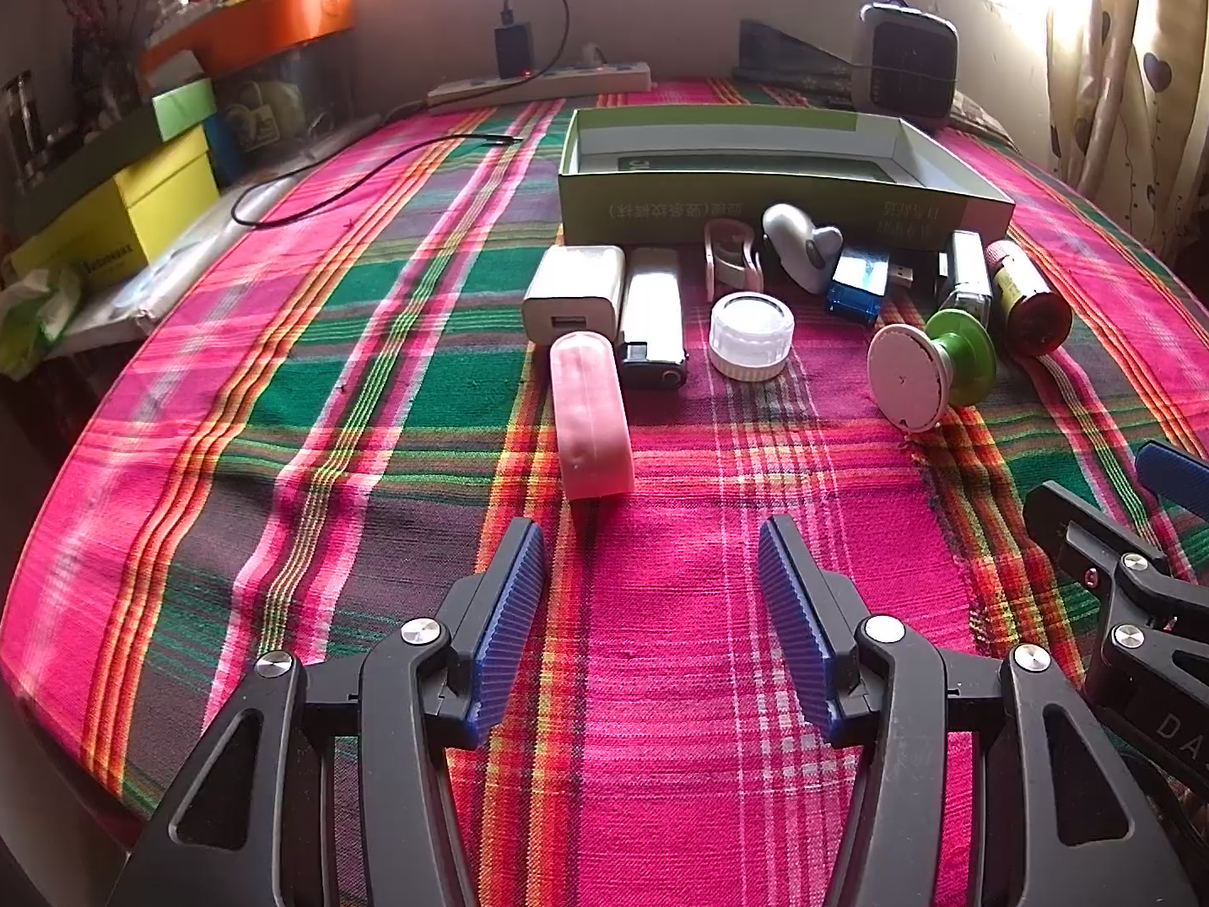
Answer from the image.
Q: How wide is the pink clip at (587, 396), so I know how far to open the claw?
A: 1.7 cm.
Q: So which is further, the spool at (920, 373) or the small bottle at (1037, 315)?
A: The small bottle.
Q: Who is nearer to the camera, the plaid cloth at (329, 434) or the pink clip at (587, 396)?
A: The pink clip.
